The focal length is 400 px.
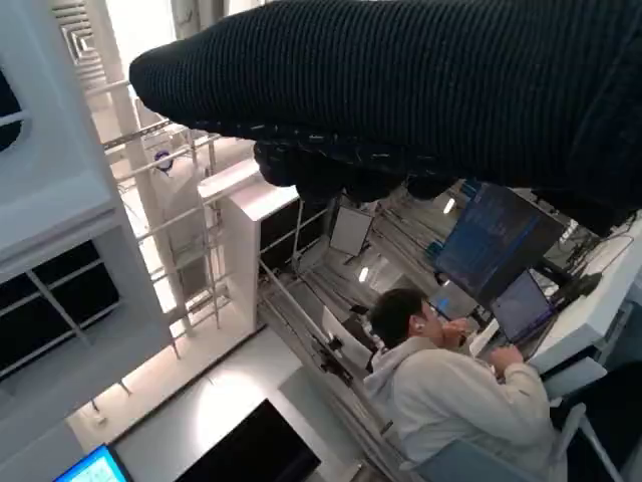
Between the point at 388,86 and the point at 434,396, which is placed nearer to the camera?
the point at 388,86

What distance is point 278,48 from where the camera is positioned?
0.070m

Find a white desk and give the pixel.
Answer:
(593, 325)

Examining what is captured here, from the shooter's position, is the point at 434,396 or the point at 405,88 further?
the point at 434,396

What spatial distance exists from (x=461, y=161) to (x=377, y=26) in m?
0.025

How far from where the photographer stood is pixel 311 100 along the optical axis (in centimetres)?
7.0

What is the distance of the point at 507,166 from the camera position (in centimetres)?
6.1

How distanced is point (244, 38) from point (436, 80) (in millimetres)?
37

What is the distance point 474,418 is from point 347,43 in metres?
1.080

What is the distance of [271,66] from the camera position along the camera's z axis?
71mm

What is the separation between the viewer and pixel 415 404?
1.060m

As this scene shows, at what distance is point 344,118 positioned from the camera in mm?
69

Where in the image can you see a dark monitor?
(492, 241)

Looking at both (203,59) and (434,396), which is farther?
(434,396)

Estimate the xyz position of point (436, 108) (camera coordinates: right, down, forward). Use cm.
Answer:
(1.8, -2.0, 6.2)

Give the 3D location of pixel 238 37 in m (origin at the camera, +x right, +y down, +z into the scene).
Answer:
(-0.015, -0.038, 0.075)

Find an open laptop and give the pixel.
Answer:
(522,306)

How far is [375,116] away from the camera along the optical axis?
6.7 cm

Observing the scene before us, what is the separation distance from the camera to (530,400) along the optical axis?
0.957 meters

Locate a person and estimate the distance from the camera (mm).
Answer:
(451,387), 1002 mm

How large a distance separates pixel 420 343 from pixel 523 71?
46.48 inches
